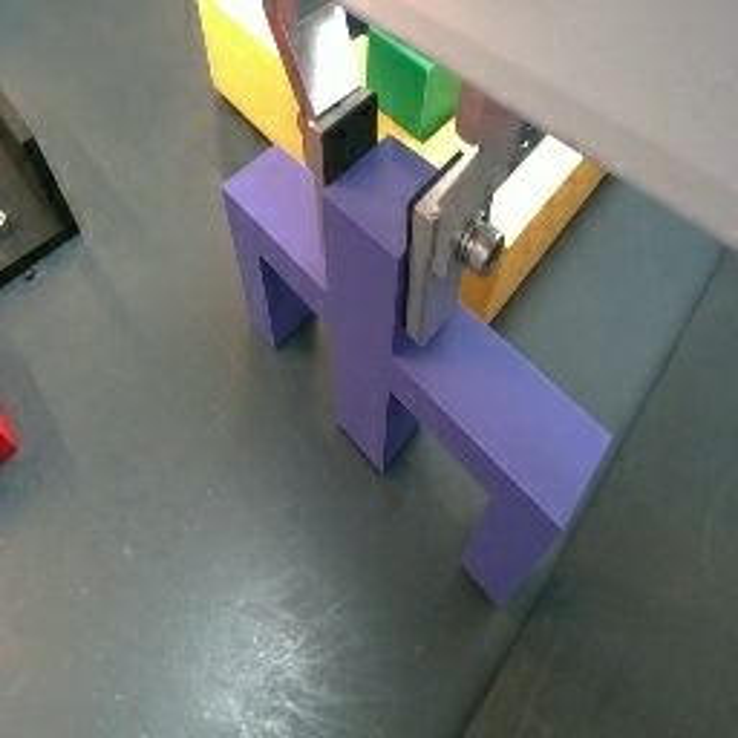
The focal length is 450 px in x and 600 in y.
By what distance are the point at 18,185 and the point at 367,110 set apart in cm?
24.5

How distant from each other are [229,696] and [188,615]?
29 millimetres

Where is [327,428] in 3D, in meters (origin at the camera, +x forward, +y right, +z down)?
(0.213, -0.016, 0.021)

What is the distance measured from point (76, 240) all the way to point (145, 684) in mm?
188

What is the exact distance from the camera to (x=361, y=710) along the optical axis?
16.6 cm

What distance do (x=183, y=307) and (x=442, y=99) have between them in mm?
154

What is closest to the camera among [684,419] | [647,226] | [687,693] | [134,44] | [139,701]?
[687,693]

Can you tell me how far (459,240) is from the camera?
117mm

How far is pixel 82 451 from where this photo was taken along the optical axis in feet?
0.668

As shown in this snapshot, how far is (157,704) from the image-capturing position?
16.4 centimetres

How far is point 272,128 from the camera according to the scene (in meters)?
0.282

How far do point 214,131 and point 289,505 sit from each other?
20.6cm

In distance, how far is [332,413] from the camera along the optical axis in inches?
8.51

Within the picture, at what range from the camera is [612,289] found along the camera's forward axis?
25.6cm

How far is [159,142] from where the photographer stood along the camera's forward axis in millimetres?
294

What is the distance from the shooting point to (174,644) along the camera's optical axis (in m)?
0.173

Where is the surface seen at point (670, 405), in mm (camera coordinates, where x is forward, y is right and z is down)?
(202, 140, 12)

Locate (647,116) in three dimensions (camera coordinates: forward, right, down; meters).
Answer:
(0.060, 0.038, -0.025)

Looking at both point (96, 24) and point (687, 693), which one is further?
point (96, 24)

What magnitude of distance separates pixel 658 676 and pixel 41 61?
0.444 meters

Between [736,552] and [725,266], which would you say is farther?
[725,266]

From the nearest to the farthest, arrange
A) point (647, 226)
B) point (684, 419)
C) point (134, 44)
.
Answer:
point (684, 419), point (647, 226), point (134, 44)

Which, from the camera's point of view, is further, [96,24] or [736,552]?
[96,24]
